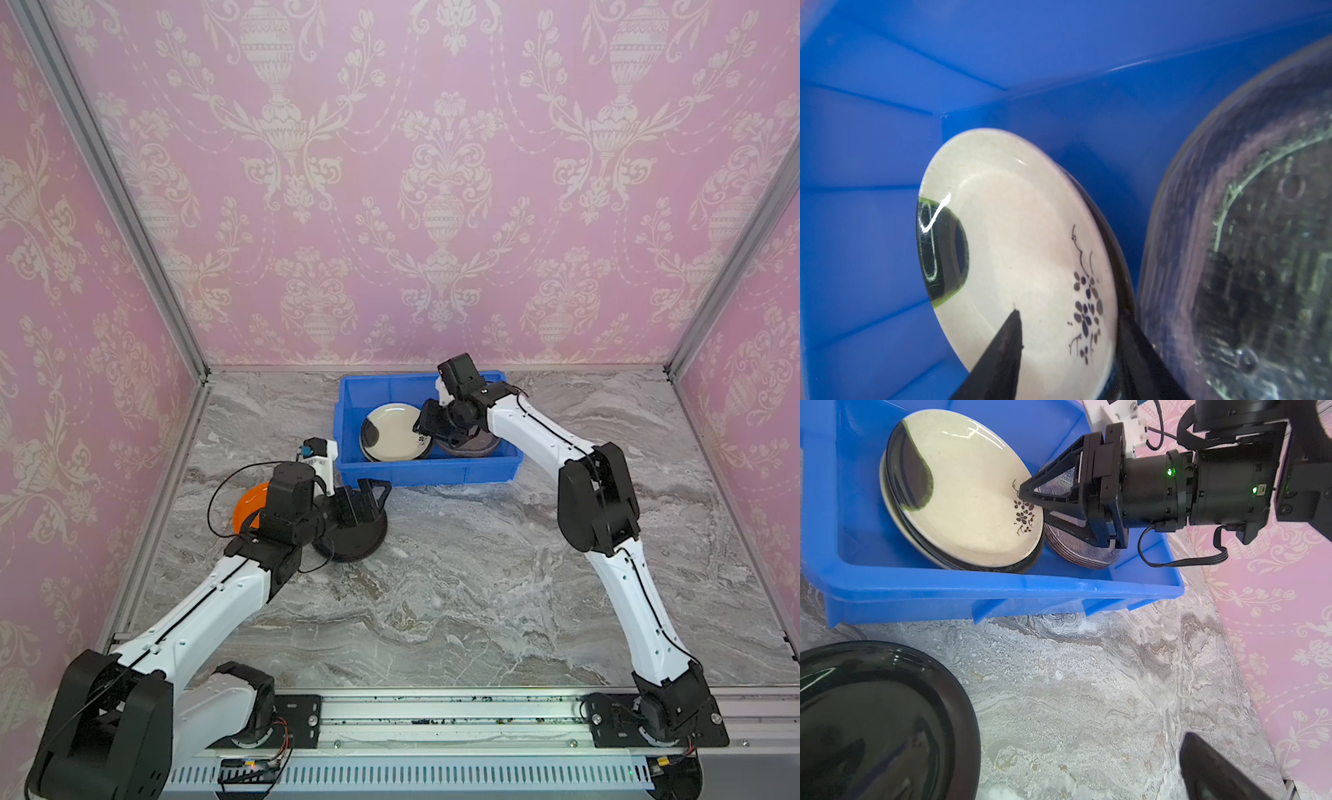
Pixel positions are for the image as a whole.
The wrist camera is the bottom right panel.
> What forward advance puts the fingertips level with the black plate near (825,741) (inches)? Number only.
1.5
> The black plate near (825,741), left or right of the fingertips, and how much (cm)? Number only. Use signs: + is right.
-13.4
